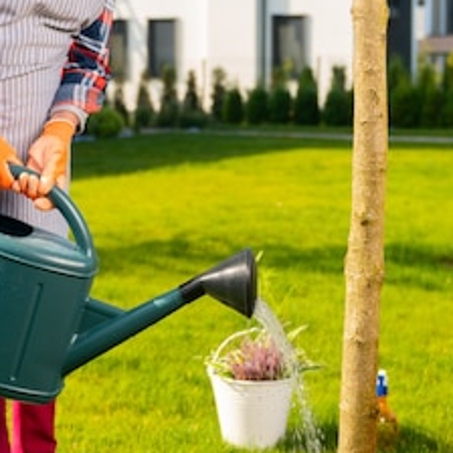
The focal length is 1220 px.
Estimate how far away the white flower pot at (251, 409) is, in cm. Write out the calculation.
Edges: (210, 386), (294, 386)
Real size ≈ 26.9 cm
Size in the image = 294 − 210 = 84 px
Depth = focal length × real size / size in the image = 1220 × 26.9 / 84 = 390.7 cm
